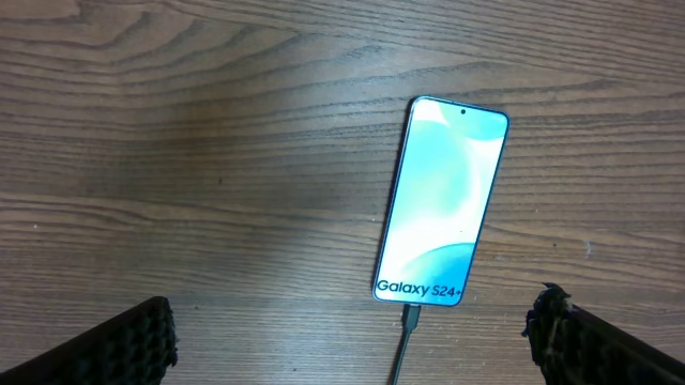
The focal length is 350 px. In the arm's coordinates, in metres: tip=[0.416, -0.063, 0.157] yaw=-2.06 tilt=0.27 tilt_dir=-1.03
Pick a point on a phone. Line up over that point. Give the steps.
Phone: pixel (455, 133)
Going straight down, the gripper lands at: (309, 190)
Offset right in the picture ~ 0.102 m
Offset up in the picture ~ 0.042 m
Picture right, in the arm's axes = (cos(yaw), sin(yaw)) = (cos(-2.06), sin(-2.06)) = (-0.470, -0.883)
Picture up, in the arm's axes = (-sin(yaw), cos(yaw)) = (0.883, -0.470)
Move = offset right * picture right + offset up * picture up = 0.102 * (-0.470, -0.883) + 0.042 * (0.883, -0.470) = (-0.011, -0.110) m
Goal = tip + move = (0.416, -0.063) + (-0.011, -0.110) = (0.405, -0.173) m
Distance to move = sqrt((-0.011)**2 + (-0.110)**2) = 0.111 m
Lined up already (within 0.02 m)? 0.111 >= 0.02, so no
